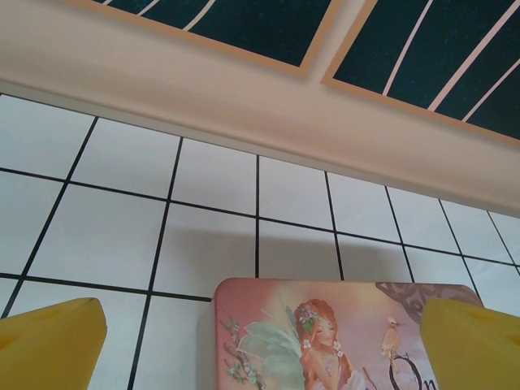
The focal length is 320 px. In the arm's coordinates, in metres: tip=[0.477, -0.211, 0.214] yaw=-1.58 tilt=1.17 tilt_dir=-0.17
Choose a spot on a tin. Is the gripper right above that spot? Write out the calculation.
Tin: pixel (325, 341)
Spot straight below the gripper: below the image
Error right in the image ~ 0.089 m
Error up in the image ~ 0.029 m
Image right, in the arm's axes = (cos(yaw), sin(yaw)) = (cos(-1.58), sin(-1.58)) = (-0.009, -1.000)
Image up, in the arm's axes = (-sin(yaw), cos(yaw)) = (1.000, -0.009)
Move = error right * image right + error up * image up = 0.089 * (-0.009, -1.000) + 0.029 * (1.000, -0.009) = (0.028, -0.089) m
Target = tip + move = (0.477, -0.211) + (0.028, -0.089) = (0.505, -0.300) m
Distance to move = sqrt(0.028**2 + (-0.089)**2) = 0.093 m
Lined up (within 0.02 m)? 0.093 >= 0.02, so no
